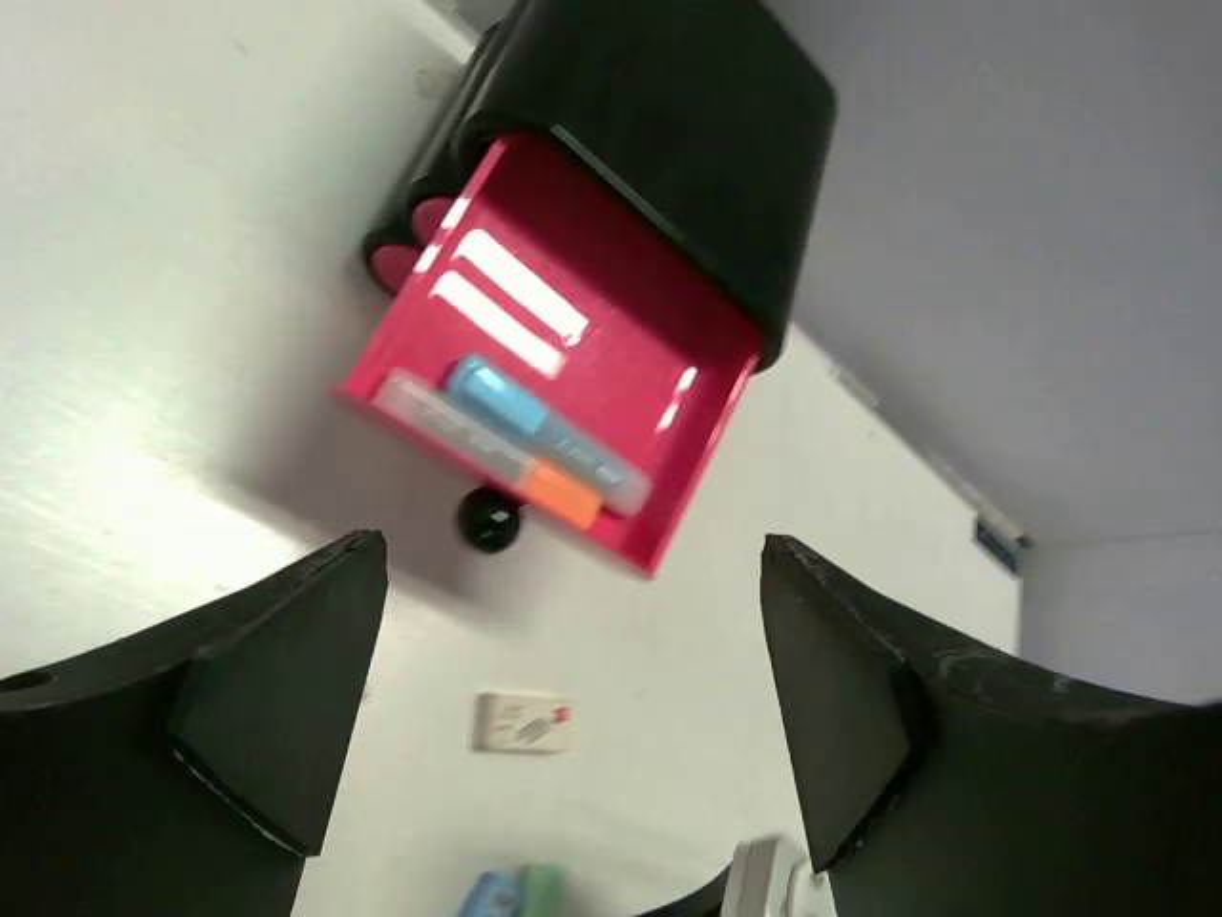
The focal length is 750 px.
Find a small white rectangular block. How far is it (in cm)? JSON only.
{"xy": [527, 725], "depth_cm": 43.9}
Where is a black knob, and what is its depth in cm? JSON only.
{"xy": [489, 516], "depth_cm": 32.8}
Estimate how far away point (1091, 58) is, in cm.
42.8
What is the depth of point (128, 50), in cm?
39.1
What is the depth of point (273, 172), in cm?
42.5
